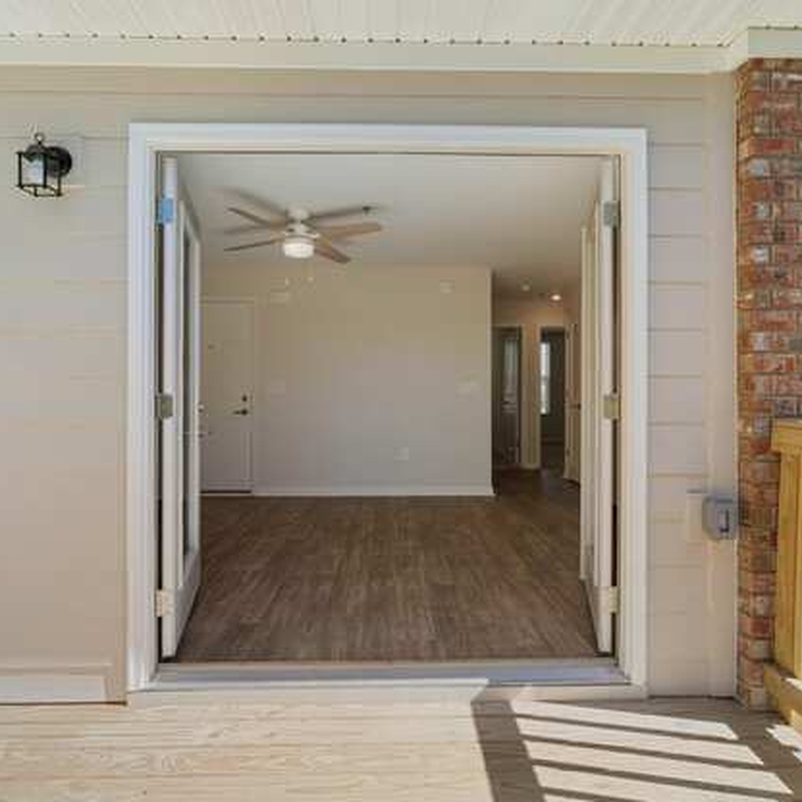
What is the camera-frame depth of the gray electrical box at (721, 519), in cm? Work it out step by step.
Opposite edges: (716, 493), (716, 540)
Actual size across the line of sight ≈ 17.0 cm
Apparent size = 540 − 493 = 47 px
Focal length ≈ 710 px
Distance = focal length × actual size / apparent size = 710 × 17.0 / 47 = 256.8 cm
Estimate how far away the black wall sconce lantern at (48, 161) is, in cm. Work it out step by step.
Opposite edges: (39, 132), (39, 197)
Actual size across the line of sight ≈ 22.9 cm
Apparent size = 197 − 132 = 65 px
Distance = focal length × actual size / apparent size = 710 × 22.9 / 65 = 250.1 cm
